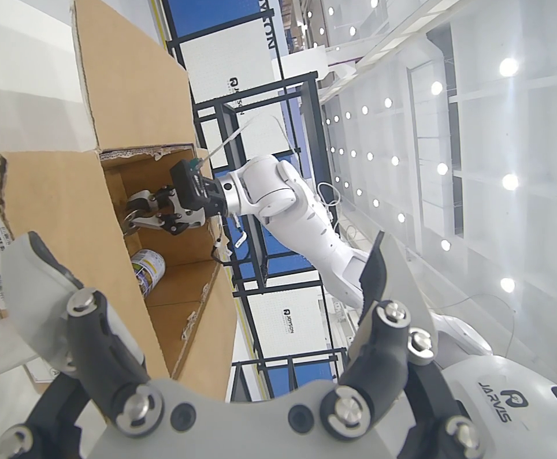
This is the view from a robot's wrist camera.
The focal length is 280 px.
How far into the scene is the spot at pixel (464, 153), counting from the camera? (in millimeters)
4562 millimeters

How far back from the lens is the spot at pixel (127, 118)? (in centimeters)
23.0 centimeters

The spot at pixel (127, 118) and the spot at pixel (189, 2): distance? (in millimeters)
3366 millimeters

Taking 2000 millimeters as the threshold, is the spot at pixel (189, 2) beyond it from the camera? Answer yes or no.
yes

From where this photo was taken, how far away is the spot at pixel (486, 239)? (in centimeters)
460.7 centimeters

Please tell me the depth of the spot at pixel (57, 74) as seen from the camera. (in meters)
0.357 meters

